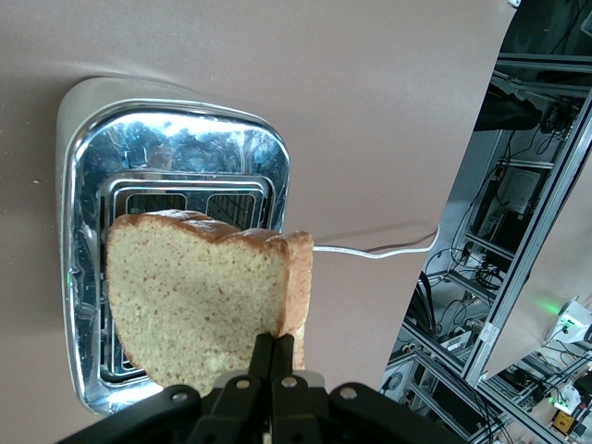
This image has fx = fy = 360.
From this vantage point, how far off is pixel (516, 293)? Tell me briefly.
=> The estimated depth of pixel (516, 293) from the camera is 125.7 centimeters.
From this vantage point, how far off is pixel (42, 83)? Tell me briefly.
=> The estimated depth of pixel (42, 83) from the camera is 31.3 centimeters.
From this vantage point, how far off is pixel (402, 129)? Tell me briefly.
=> The estimated depth of pixel (402, 129) from the camera is 58.9 centimeters.
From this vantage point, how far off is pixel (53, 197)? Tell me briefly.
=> The estimated depth of pixel (53, 197) from the camera is 35.2 centimeters.
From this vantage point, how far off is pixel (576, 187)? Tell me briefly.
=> The estimated depth of pixel (576, 187) from the camera is 112.7 centimeters.
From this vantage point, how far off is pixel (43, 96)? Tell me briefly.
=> The estimated depth of pixel (43, 96) from the camera is 31.6 centimeters.
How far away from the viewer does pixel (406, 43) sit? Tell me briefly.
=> From the viewpoint of this photo, pixel (406, 43) is 52.1 centimeters away.
